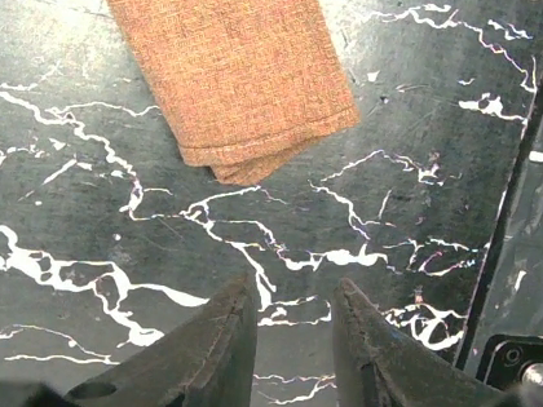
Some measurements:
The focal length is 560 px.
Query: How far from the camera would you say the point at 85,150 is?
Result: 10.5 in.
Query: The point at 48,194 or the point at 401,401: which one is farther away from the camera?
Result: The point at 48,194.
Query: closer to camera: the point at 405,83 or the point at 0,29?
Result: The point at 0,29.
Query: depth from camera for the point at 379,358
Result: 3.4 in.
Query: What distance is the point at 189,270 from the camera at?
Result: 11.5 in.
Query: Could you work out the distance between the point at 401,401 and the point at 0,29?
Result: 9.7 in.
